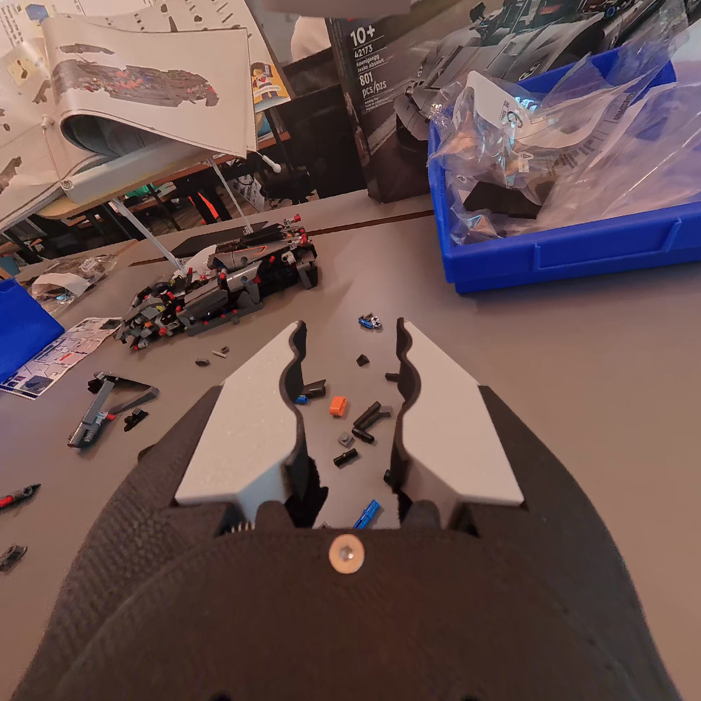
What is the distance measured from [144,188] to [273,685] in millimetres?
3081

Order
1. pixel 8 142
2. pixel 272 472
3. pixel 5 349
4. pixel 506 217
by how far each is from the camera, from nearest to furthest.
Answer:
1. pixel 272 472
2. pixel 506 217
3. pixel 8 142
4. pixel 5 349

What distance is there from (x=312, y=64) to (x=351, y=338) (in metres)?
0.98

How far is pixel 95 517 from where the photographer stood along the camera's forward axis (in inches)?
8.67

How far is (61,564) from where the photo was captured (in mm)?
201

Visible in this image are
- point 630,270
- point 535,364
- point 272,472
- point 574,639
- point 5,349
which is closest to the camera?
point 574,639

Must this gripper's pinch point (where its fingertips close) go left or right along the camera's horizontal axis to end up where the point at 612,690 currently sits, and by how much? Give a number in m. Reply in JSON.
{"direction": "right", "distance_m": 0.032}

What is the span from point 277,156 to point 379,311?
1.98 meters

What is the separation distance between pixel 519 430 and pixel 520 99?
1.214 feet

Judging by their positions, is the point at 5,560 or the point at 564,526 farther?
the point at 5,560

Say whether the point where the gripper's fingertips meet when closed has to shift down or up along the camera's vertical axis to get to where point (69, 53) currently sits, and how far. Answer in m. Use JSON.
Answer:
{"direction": "up", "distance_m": 0.327}

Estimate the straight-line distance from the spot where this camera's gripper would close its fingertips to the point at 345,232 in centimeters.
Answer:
35.1

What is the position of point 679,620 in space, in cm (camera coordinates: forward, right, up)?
(10.8, 12.1, -9.9)

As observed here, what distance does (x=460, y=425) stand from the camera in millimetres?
79

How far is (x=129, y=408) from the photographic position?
30.3 cm

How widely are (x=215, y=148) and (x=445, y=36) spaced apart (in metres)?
0.30

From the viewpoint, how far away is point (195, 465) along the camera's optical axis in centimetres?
6.8

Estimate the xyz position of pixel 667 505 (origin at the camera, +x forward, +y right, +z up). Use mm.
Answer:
(131, 141, -69)

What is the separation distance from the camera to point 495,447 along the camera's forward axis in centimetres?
7.3

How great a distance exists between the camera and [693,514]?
126 millimetres

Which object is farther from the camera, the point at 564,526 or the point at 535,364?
the point at 535,364

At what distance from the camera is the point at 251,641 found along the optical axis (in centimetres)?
4.0

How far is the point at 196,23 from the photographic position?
39.8 cm

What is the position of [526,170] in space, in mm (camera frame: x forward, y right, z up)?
(255, 153, 157)

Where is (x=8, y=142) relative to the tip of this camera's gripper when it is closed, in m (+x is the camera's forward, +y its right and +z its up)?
(0.216, -0.429, 0.246)

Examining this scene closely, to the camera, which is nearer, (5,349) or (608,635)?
(608,635)

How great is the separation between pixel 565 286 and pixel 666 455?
0.474 ft
